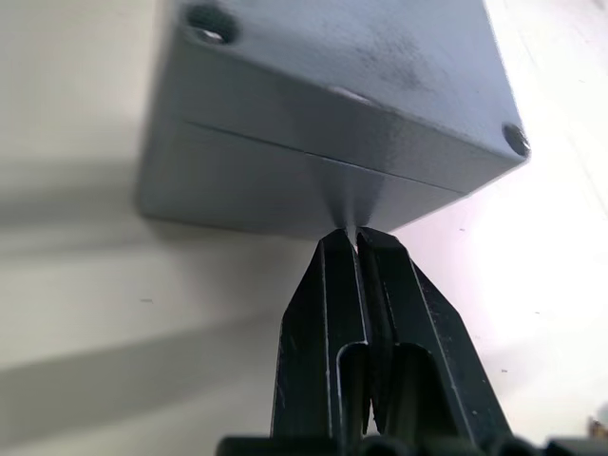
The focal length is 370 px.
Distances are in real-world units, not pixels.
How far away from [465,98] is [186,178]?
59mm

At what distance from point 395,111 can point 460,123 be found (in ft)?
0.055

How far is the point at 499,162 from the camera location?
0.079 meters

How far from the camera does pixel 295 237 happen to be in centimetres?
10.5

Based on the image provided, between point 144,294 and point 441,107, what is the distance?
0.245ft

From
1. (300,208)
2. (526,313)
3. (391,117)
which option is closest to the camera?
(391,117)

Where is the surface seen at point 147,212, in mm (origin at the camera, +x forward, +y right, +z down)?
(88, -37, -3)

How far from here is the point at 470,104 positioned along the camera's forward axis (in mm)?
76

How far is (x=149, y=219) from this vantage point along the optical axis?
0.297ft

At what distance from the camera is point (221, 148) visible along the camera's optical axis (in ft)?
0.211

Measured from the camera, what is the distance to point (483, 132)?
2.90 inches

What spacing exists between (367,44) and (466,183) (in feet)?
0.130

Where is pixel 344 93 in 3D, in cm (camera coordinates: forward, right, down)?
(5.7, 0.6, -2.0)

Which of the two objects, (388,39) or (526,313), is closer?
(388,39)

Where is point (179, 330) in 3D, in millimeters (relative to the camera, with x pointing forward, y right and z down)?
(84, -28, 24)

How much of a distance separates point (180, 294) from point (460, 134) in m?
0.070

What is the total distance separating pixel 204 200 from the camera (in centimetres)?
8.3

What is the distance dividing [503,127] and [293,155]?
1.89 inches

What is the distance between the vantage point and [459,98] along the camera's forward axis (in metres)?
0.074

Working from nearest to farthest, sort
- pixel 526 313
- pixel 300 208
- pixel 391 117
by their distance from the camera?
1. pixel 391 117
2. pixel 300 208
3. pixel 526 313

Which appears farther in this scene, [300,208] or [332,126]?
[300,208]

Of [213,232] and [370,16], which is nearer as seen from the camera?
[370,16]

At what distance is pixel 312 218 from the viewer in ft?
0.308
